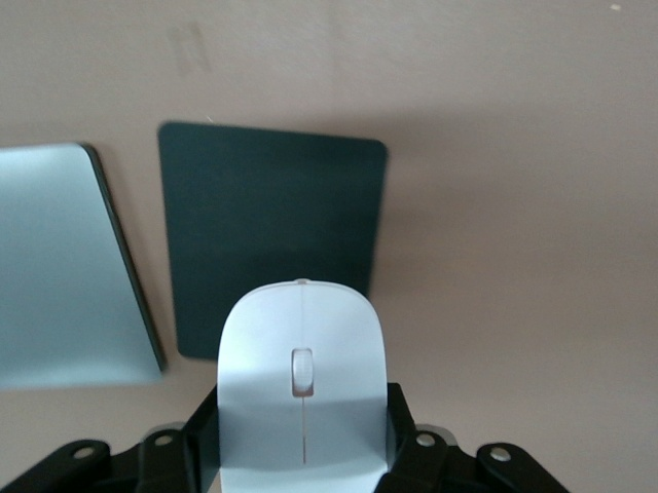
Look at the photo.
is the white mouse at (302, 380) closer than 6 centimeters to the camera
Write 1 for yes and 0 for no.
0

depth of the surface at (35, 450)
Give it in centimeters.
approximately 41.7 centimeters

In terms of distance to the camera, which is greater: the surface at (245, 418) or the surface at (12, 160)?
the surface at (12, 160)

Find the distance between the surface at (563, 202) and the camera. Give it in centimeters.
approximately 28.8 centimeters

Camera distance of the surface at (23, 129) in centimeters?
approximately 28.1 centimeters

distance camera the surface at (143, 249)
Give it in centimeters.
approximately 31.6 centimeters

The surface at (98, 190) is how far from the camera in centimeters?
approximately 28.8 centimeters

